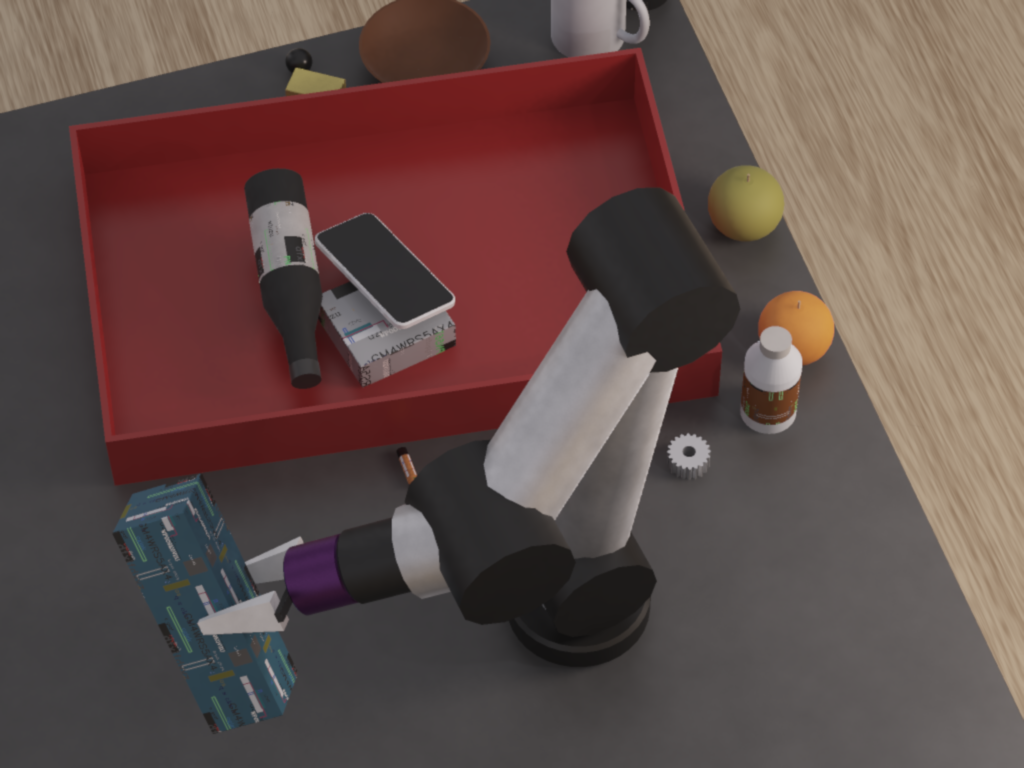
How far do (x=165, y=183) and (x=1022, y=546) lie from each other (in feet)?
4.003

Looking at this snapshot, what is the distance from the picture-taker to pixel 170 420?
2.897 m

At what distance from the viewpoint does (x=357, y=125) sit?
309.1 cm

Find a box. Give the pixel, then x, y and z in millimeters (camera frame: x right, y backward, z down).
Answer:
(196, 587), at (-263, -2447, 170)

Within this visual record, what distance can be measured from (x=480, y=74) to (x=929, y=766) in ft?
2.879

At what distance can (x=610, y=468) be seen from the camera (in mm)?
2533

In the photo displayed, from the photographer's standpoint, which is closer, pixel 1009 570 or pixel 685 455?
pixel 685 455

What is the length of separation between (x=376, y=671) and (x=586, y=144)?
2.188 feet

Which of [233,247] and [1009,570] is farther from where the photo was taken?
[1009,570]

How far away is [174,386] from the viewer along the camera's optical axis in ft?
9.581

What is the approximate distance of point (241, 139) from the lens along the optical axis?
3.077 m

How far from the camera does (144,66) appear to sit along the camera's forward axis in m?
4.114

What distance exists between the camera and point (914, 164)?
400.0 cm

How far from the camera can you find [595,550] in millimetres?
2625

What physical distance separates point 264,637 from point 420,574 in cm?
18.6

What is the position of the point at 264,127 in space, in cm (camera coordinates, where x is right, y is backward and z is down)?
(-25.9, -306.8, -26.8)

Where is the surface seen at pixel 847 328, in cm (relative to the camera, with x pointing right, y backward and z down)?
(43.9, -384.1, -7.3)
